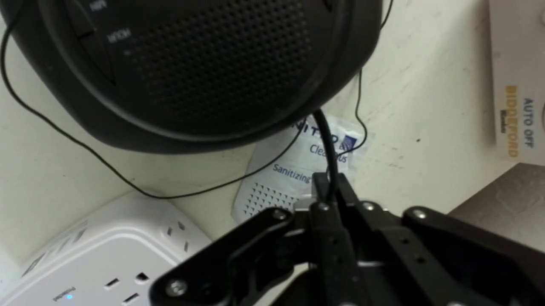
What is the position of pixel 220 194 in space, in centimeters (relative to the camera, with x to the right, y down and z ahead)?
(-3.2, 2.3, 18.4)

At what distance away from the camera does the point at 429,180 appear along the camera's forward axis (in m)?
0.206

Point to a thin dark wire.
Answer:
(126,181)

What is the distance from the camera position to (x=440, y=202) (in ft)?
0.707

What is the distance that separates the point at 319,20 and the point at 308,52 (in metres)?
0.010

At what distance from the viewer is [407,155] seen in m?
0.195

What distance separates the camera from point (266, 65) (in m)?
0.104

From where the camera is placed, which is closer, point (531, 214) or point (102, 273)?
point (102, 273)

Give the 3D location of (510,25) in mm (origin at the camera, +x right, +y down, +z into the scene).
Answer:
(121, -67, 161)

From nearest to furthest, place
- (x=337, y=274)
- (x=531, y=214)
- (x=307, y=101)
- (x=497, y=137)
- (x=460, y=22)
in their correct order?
(x=337, y=274), (x=307, y=101), (x=460, y=22), (x=497, y=137), (x=531, y=214)

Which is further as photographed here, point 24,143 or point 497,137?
point 497,137

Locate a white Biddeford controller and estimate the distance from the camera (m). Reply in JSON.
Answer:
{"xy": [517, 85], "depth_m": 0.170}

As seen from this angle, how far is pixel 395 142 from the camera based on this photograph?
19.0 centimetres

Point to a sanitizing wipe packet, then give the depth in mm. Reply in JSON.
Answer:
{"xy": [281, 170], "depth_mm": 181}

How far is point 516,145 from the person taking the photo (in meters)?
0.184

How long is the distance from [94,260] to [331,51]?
0.136m

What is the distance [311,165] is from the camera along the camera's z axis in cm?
18.3

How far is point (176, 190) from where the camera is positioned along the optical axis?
0.179m

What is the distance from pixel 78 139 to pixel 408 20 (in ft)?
0.592

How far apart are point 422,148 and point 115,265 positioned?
18.1 cm
